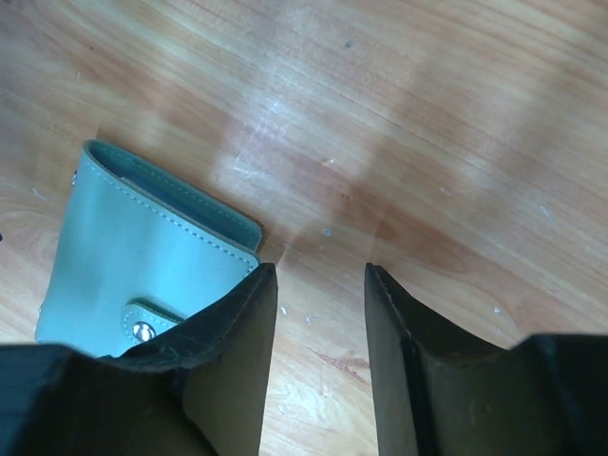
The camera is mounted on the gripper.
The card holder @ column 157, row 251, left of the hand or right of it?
left
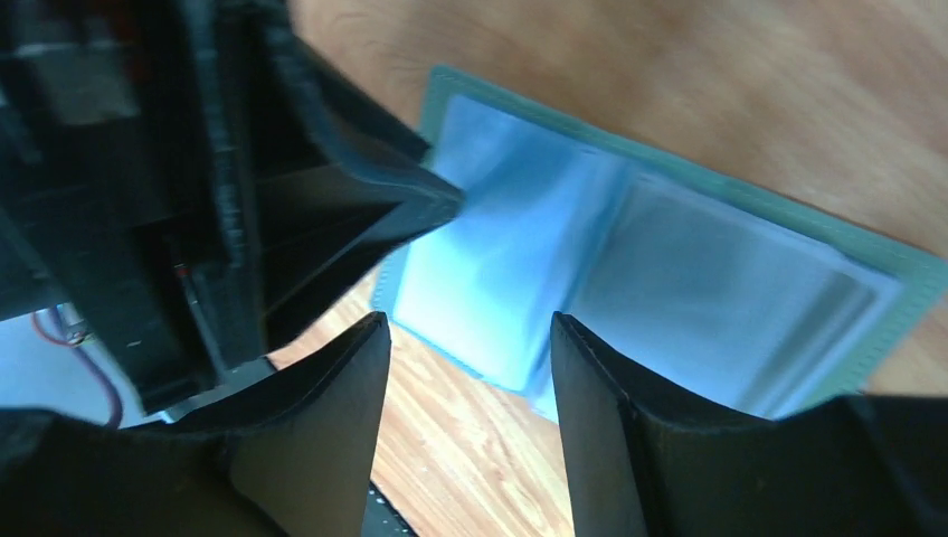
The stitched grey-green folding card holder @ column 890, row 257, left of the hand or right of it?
right
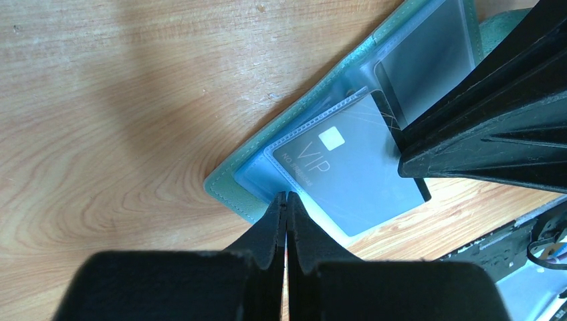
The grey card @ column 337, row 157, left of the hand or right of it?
right
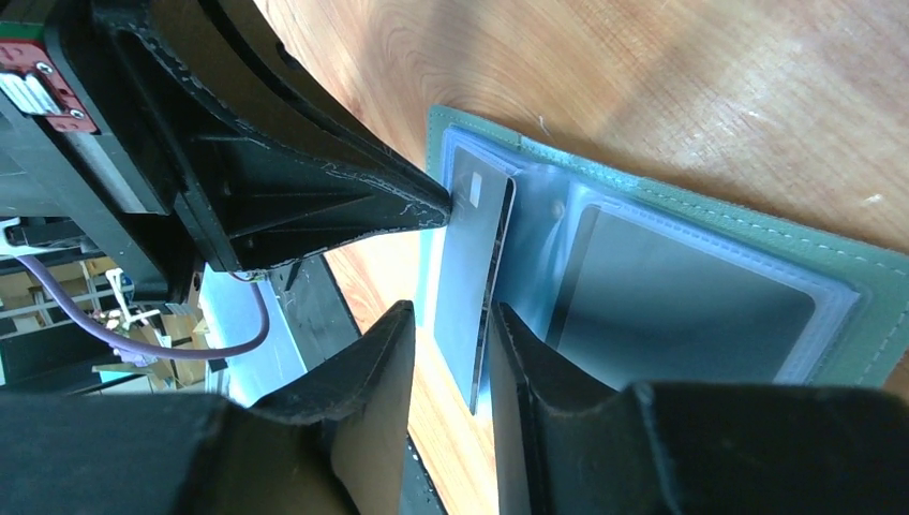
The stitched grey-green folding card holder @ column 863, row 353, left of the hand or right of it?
right
